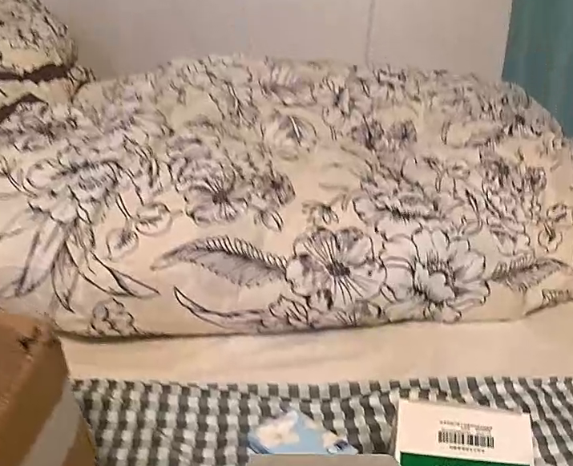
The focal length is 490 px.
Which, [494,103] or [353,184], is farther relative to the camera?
[494,103]

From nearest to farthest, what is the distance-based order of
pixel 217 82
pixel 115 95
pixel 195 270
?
pixel 195 270 < pixel 217 82 < pixel 115 95

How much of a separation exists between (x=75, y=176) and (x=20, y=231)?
0.084 meters

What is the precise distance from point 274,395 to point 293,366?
0.159 ft

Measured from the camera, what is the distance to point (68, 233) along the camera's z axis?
484mm

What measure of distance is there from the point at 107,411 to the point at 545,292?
515 mm

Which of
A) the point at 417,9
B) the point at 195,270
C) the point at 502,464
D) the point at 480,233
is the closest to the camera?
the point at 502,464

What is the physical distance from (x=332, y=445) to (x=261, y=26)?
1.042m

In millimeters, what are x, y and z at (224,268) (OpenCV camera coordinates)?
(-62, 34, 498)

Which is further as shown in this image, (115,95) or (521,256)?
(115,95)

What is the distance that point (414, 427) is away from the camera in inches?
10.97

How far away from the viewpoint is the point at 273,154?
59.4 centimetres

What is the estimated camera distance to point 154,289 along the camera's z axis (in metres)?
0.488

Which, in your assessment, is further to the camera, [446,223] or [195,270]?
[446,223]

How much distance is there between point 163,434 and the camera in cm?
38.4

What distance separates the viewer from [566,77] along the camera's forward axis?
1159 mm

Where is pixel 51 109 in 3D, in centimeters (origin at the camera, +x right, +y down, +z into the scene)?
(-31.7, -18.7, 61.5)

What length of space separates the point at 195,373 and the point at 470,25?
106.7 centimetres

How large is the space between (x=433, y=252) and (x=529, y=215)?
0.169 m

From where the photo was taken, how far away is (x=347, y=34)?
113.8 cm

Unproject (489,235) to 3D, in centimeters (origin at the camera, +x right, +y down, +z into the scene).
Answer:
(23.7, -0.6, 55.3)

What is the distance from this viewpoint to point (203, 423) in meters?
0.405

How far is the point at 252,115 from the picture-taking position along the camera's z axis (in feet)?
2.253
